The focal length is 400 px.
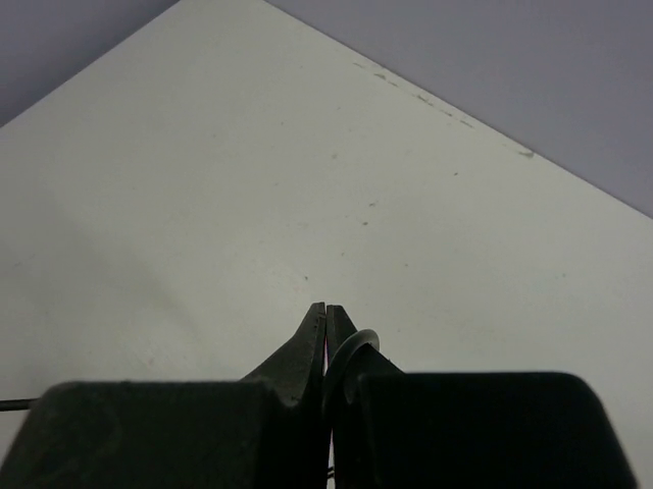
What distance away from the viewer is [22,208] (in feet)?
1.828

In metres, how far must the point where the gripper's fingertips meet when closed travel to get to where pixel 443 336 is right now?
0.295

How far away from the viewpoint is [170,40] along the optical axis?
2.192 ft

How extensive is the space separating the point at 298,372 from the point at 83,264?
522 millimetres

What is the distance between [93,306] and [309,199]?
291 mm

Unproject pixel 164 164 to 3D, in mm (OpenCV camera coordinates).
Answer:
(-232, -115, 555)

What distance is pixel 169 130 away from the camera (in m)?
0.581

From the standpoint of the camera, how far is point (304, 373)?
0.268 feet

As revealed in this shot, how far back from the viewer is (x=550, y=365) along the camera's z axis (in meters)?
0.386

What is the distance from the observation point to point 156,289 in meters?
0.476

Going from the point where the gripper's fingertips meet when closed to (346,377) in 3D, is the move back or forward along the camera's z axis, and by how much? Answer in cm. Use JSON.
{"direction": "back", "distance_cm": 7.0}

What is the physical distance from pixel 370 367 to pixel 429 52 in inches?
19.82

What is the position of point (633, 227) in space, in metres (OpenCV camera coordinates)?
(0.327, -0.021, 0.430)

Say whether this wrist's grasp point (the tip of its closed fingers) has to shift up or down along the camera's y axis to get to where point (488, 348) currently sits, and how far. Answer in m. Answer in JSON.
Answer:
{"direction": "down", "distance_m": 0.078}

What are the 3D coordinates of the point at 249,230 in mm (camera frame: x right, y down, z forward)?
(-101, -20, 493)

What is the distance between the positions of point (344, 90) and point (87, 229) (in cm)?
39.8

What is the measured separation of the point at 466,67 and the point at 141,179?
0.445 m

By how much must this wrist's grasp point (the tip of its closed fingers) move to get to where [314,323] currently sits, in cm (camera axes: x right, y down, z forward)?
(-0.3, -0.1, -2.9)

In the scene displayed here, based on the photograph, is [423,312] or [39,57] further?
[39,57]

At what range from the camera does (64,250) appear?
51.7 cm

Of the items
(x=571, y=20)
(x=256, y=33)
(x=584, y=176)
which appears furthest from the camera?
(x=256, y=33)

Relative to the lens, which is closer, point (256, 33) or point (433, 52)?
point (433, 52)

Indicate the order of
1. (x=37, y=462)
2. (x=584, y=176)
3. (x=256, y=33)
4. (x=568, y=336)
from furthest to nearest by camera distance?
(x=256, y=33) → (x=584, y=176) → (x=568, y=336) → (x=37, y=462)

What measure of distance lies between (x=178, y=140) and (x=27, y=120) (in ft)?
0.909

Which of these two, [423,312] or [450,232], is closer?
[423,312]

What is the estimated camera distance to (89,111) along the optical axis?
622 millimetres

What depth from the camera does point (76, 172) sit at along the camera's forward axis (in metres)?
0.572
